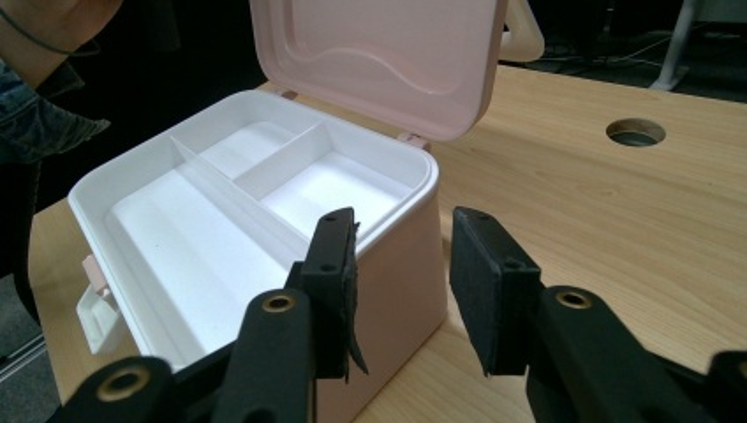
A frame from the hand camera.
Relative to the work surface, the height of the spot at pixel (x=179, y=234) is 0.104 metres.
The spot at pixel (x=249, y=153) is 0.105 metres above the work surface.
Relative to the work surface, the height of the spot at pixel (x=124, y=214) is 0.106 metres.
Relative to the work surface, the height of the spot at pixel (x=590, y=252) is 0.000 metres.
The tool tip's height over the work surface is 0.170 metres.
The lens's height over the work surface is 0.252 metres.
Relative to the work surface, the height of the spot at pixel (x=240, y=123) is 0.111 metres.
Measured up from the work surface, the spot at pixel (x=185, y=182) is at 0.105 metres.
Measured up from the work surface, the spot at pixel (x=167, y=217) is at 0.104 metres.
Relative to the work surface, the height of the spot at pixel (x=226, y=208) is 0.106 metres.
